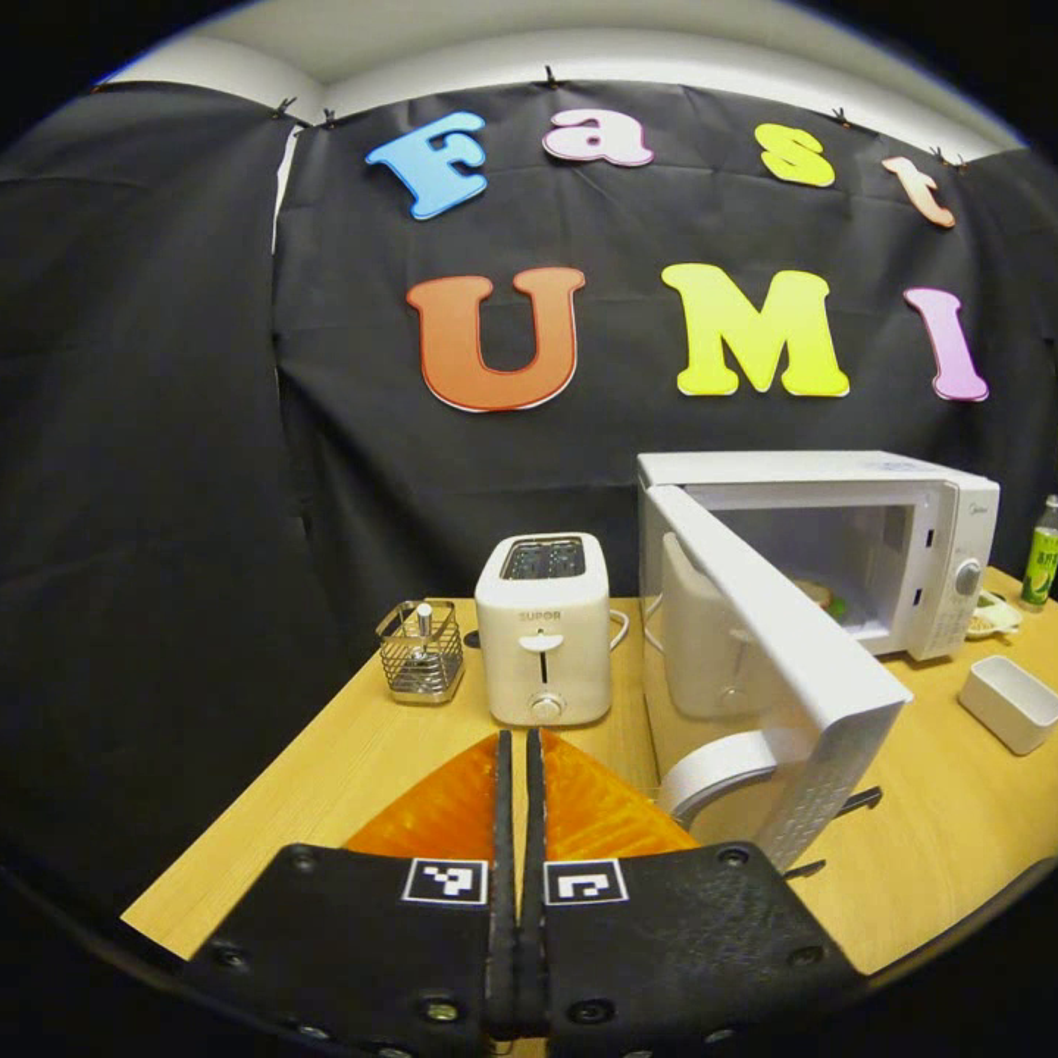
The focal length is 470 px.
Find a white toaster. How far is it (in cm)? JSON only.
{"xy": [540, 592], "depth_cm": 38.3}
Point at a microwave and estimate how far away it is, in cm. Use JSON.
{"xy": [813, 548], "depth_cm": 52.9}
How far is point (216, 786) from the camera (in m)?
0.568
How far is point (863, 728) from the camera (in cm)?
8.7
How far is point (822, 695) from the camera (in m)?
0.097
